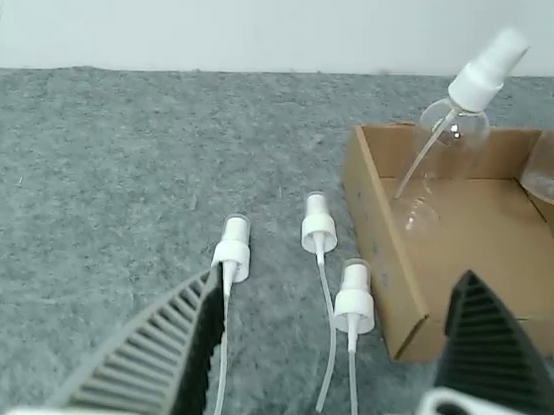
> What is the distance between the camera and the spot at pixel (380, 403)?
around 10.6 in
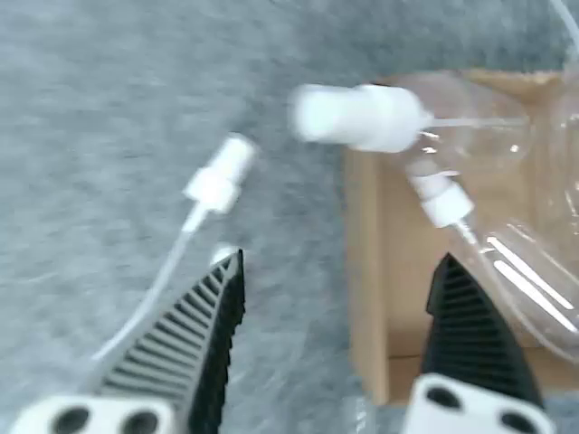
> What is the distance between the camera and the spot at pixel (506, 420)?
around 2.8 in
